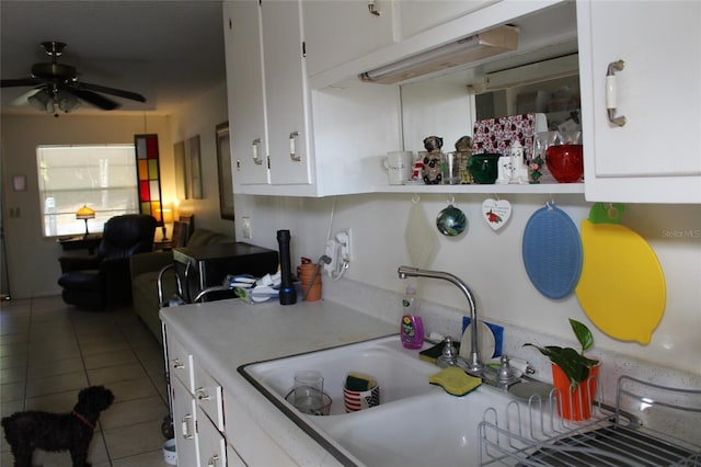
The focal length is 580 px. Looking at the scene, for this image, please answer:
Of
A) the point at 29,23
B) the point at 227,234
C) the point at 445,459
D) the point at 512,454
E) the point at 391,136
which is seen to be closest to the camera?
the point at 512,454

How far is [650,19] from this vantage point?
0.86 meters

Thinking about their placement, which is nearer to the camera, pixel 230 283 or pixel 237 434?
pixel 237 434

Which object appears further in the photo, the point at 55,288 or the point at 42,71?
the point at 55,288

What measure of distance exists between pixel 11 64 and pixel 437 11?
4.40 m

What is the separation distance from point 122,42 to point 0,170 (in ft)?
14.8

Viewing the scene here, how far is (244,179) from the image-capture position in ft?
8.63

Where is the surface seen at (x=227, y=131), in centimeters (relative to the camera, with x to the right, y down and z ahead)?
(-115, -96, 547)

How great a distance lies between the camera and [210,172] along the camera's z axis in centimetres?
629

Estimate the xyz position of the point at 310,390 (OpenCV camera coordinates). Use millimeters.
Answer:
(-107, 420, 1562)

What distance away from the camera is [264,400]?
1403 millimetres

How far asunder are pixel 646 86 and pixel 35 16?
11.5 ft

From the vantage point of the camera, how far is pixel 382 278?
2.17 metres

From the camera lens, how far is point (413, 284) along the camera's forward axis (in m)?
1.97

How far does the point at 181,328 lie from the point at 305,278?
0.60 m

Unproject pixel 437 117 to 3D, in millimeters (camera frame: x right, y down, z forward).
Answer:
(266, -353, 1782)

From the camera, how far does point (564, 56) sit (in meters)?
1.35

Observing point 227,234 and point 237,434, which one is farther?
point 227,234

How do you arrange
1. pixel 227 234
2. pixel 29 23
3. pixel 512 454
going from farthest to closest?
1. pixel 227 234
2. pixel 29 23
3. pixel 512 454

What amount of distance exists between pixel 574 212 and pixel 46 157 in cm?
784

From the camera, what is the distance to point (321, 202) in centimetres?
258

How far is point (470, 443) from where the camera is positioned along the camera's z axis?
4.64ft

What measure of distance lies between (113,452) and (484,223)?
8.18 ft
